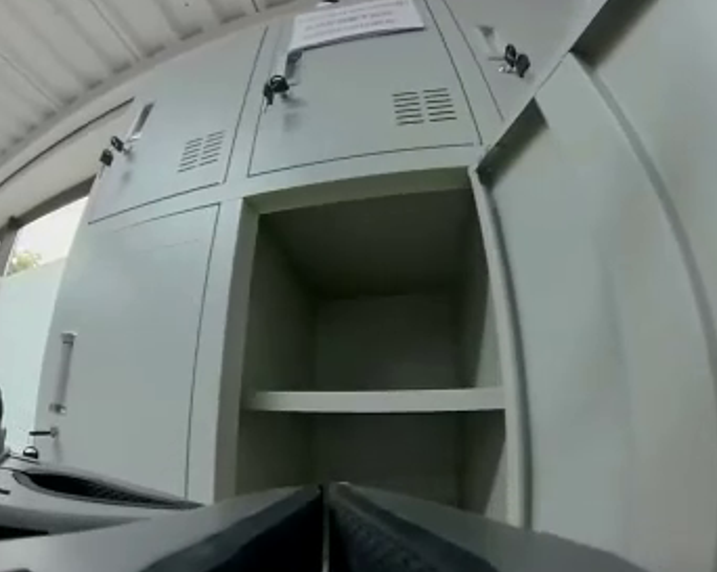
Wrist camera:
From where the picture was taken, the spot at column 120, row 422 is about 25.8 centimetres away.
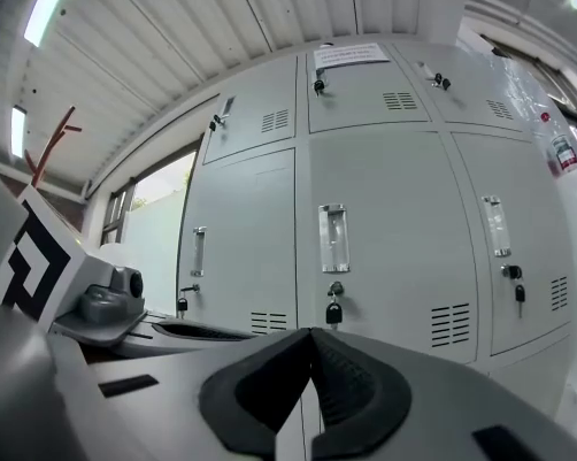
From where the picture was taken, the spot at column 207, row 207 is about 38.6 centimetres away.
